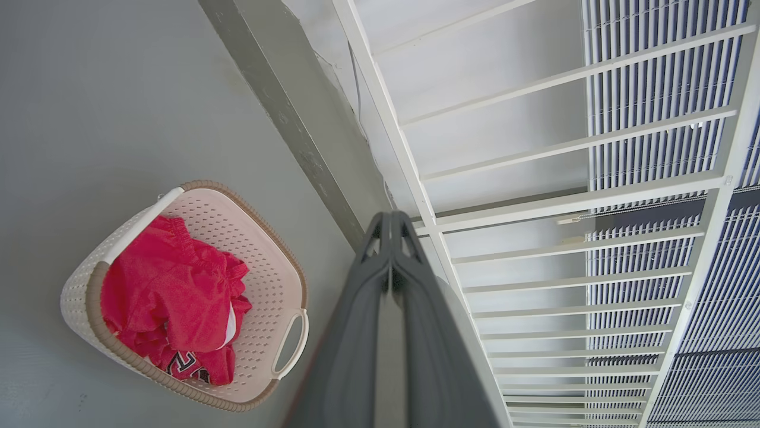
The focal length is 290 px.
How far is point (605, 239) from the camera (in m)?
0.956
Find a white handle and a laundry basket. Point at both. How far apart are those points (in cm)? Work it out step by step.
White handle: pixel (278, 373), depth: about 40.2 cm
Laundry basket: pixel (222, 220), depth: about 43.0 cm
Offset across the image: about 23.4 cm
Depth offset = 43.0 - 40.2 = 2.8 cm
Straight-line distance = sqrt(offset across the image^2 + depth offset^2) = sqrt(23.4^2 + 2.8^2) = 23.6 cm
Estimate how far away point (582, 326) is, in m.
1.217
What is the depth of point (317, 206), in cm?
80.8
